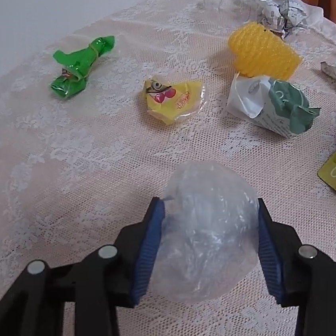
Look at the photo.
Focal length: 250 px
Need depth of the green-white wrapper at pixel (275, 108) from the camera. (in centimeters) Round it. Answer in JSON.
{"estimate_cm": 19}
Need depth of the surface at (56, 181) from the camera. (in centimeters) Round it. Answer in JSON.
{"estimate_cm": 23}
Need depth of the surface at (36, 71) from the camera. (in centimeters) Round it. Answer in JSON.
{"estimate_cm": 32}
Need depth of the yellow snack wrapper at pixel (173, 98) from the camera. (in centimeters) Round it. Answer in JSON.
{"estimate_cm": 22}
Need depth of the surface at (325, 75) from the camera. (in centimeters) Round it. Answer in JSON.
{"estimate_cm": 25}
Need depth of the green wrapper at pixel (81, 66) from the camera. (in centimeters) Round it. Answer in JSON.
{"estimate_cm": 26}
